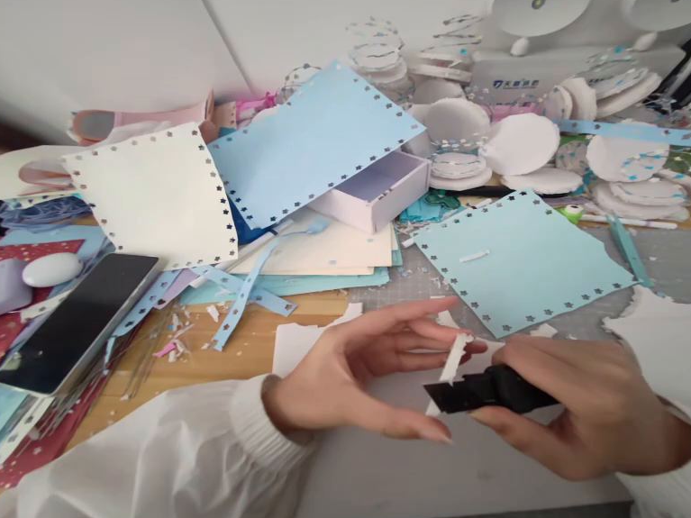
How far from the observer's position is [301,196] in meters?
0.28

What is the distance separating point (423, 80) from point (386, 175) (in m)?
0.18

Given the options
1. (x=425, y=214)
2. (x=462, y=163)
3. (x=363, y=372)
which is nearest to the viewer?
(x=363, y=372)

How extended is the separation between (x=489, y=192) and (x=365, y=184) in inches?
5.82

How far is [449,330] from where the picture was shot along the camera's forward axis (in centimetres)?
19.0

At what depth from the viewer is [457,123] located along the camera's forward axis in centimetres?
30.4

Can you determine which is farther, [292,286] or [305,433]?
[292,286]

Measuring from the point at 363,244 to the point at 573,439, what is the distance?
0.23 meters

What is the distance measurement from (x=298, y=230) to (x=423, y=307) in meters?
0.19

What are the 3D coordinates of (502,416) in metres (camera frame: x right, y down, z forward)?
(0.075, 0.098, 0.134)

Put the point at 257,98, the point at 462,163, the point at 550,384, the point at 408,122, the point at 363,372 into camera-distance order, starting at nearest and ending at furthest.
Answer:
the point at 550,384 → the point at 363,372 → the point at 408,122 → the point at 462,163 → the point at 257,98

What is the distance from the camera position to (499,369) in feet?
0.49

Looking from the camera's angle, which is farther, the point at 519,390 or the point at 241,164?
the point at 241,164

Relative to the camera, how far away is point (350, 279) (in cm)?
28.7

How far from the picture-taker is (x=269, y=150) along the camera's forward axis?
0.31 meters

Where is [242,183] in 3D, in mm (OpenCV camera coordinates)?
(-107, -107, 312)

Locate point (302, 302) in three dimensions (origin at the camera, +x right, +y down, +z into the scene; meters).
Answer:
(-0.040, 0.056, 0.293)

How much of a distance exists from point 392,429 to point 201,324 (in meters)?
0.22

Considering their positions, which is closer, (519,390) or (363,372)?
(519,390)

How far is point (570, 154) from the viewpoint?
0.30m

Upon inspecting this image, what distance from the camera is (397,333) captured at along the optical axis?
0.21m

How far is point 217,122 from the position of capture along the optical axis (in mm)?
403

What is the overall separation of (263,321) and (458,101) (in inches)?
14.18
